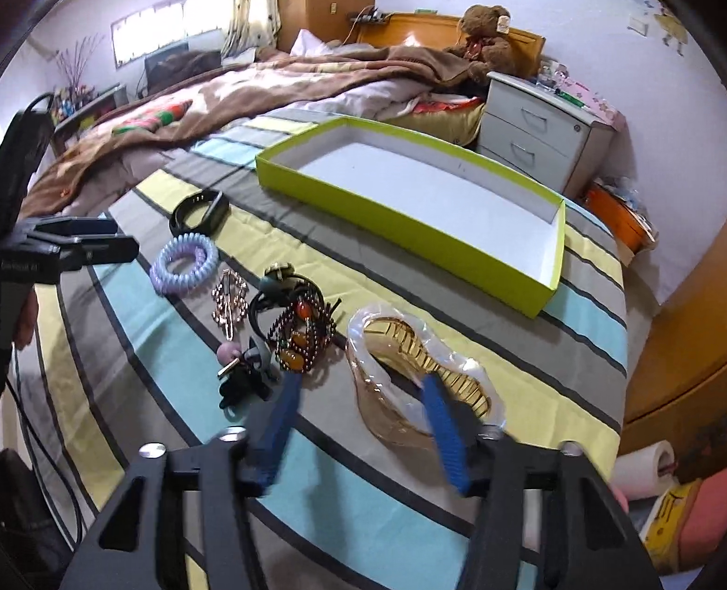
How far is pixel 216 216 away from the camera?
221 mm

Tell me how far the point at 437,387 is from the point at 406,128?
2.965 ft

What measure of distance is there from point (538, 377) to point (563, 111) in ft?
2.911

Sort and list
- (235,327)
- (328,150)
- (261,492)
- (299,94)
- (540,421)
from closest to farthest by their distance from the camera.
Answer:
(261,492) → (540,421) → (235,327) → (328,150) → (299,94)

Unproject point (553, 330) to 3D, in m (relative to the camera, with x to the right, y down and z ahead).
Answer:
(0.138, 0.025, 0.174)

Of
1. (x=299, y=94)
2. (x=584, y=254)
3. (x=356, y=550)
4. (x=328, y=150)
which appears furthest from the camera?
(x=299, y=94)

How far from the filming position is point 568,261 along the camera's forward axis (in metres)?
0.221

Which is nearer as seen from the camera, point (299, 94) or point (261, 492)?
point (261, 492)

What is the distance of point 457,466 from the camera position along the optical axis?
0.067 m

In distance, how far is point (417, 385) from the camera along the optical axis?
0.149 metres

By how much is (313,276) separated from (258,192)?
130 mm

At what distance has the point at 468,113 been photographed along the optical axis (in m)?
0.841

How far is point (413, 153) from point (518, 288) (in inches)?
8.29

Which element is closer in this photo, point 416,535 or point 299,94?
point 416,535

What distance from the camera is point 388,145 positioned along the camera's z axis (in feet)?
1.020

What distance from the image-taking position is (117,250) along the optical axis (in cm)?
12.8

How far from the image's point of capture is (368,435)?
0.440 ft

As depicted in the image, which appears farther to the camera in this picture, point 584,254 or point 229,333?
point 584,254

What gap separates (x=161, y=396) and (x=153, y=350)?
3.6 centimetres

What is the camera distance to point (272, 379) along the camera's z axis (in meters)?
0.149

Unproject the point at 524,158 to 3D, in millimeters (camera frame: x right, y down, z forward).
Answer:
(552, -474, 788)

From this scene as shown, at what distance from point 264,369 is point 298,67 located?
4.950 ft

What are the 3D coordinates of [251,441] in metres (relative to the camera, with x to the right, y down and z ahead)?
(-0.032, 0.042, 0.069)
